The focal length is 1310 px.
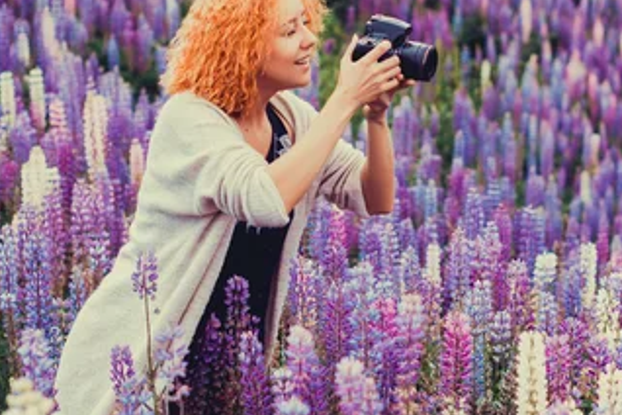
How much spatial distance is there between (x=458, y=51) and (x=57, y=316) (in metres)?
5.87

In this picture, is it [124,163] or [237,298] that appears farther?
[124,163]

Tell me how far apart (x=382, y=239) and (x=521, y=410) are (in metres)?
2.09

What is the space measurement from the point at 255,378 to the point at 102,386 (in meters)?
0.55

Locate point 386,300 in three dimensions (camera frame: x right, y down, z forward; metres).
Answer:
(0.24, 0.29, 4.14)

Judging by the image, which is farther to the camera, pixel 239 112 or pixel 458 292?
pixel 458 292

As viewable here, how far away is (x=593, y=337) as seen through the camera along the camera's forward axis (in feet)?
14.5

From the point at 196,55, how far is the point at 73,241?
1844 millimetres

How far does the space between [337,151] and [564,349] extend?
1.13 metres

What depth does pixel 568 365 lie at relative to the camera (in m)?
3.92

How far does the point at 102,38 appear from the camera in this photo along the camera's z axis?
919cm

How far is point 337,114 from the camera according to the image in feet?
12.7

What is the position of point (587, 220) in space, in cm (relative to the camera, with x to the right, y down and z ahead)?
(161, 8, 758)

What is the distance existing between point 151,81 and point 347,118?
5129 mm

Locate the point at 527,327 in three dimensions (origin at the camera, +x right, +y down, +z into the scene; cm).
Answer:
(80, 45, 485)

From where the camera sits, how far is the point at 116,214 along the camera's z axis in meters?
6.06

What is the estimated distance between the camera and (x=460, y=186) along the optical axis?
24.1ft

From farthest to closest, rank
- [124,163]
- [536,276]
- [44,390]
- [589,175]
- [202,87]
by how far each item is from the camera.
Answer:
1. [589,175]
2. [124,163]
3. [536,276]
4. [202,87]
5. [44,390]

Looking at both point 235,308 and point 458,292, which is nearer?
point 235,308

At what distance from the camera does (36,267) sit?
5.05 metres

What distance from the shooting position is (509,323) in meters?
4.65

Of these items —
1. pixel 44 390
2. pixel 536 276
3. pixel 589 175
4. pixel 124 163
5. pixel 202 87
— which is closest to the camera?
pixel 44 390

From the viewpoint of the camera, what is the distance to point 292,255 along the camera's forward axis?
443cm
